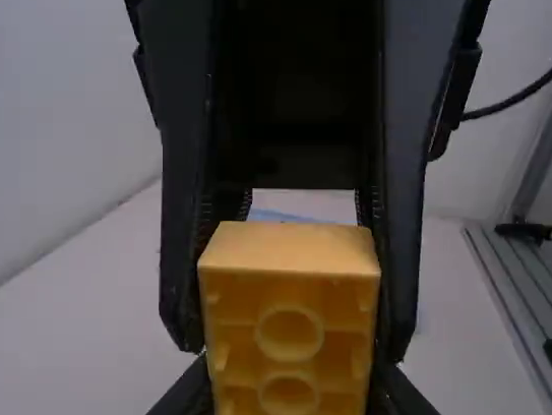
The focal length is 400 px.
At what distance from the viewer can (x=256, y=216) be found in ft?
2.59

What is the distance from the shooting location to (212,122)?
0.09 metres

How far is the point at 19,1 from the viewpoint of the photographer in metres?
0.49

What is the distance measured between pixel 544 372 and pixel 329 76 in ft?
1.72

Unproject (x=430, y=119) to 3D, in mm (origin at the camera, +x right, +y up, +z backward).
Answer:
(30, 17, -78)

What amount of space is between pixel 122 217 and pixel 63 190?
0.13 meters

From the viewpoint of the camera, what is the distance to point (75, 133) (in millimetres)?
623

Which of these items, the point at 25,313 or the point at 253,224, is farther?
the point at 25,313

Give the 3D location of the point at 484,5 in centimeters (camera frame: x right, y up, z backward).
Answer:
(5.7, 5.5, -10.7)

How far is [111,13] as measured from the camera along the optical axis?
2.153ft

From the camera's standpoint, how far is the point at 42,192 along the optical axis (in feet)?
1.89

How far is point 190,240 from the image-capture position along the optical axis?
72mm

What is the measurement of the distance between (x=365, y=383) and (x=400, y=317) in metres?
0.02

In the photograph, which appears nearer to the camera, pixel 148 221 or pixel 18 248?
pixel 18 248

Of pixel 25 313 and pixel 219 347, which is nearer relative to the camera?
pixel 219 347

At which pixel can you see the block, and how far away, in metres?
(290, 354), 0.071 metres

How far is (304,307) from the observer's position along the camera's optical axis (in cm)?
7.0

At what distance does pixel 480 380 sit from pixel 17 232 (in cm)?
62.9
